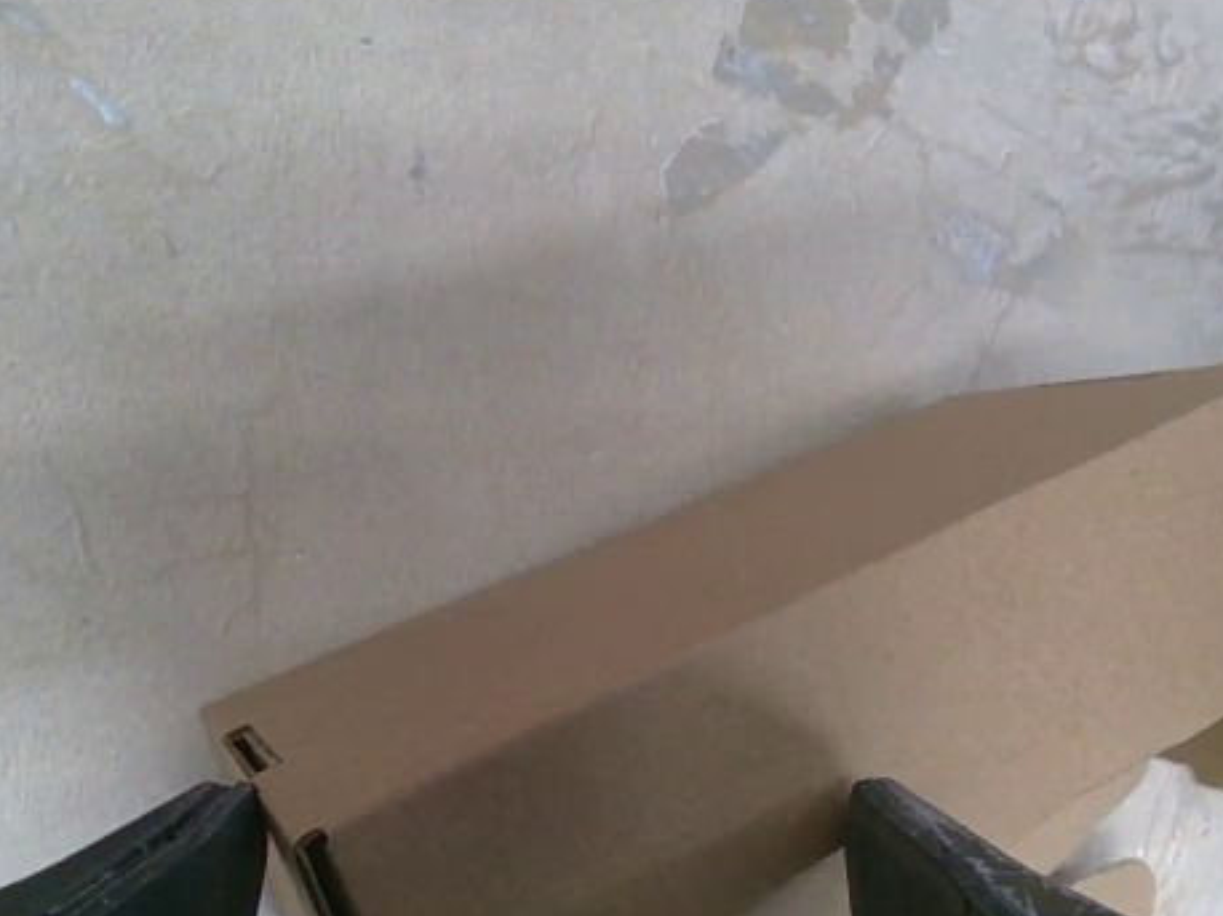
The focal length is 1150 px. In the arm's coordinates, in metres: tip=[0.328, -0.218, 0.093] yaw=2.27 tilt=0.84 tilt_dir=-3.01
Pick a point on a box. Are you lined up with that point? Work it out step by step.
Box: at (967, 607)
Spot straight below the gripper: (552, 805)
Offset right in the image: about 0.057 m
Offset up in the image: about 0.024 m
Image right, in the arm's axes = (cos(yaw), sin(yaw)) = (cos(2.27), sin(2.27)) = (-0.644, 0.765)
Image up, in the arm's axes = (-sin(yaw), cos(yaw)) = (-0.765, -0.644)
Move = offset right * image right + offset up * image up = 0.057 * (-0.644, 0.765) + 0.024 * (-0.765, -0.644) = (-0.055, 0.028) m
Target = tip + move = (0.328, -0.218) + (-0.055, 0.028) = (0.273, -0.190) m
Distance to move = sqrt((-0.055)^2 + 0.028^2) = 0.062 m
Lined up (within 0.02 m)? 0.062 >= 0.02, so no
